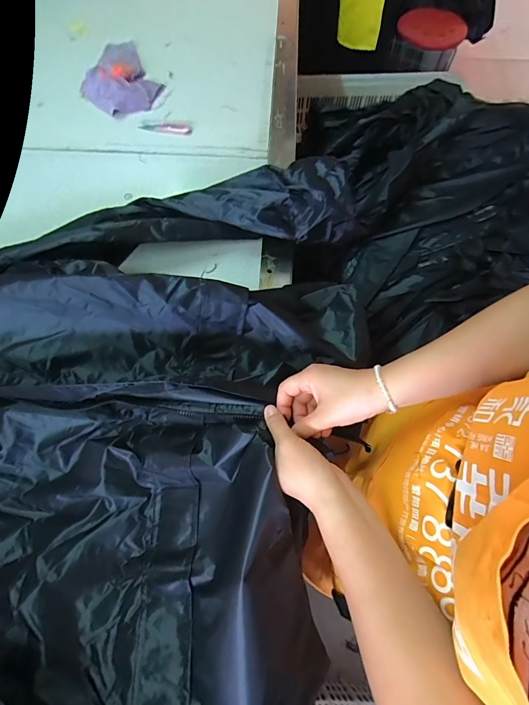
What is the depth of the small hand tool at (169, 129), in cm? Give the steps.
Edges: (139, 127), (192, 130)
True size parallel to the image plane ~ 10.2 cm
Size in the image = sqrt((192 - 139)**2 + (130 - 127)**2) = 53 px
Focal length ~ 360 px
Depth = focal length * true size / size in the image = 360 * 10.2 / 53 = 69.3 cm
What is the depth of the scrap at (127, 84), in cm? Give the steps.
Edges: (97, 62), (156, 105)
True size parallel to the image plane ~ 15.1 cm
Size in the image = sqrt((156 - 97)**2 + (105 - 62)**2) = 73 px
Depth = focal length * true size / size in the image = 360 * 15.1 / 73 = 74.5 cm
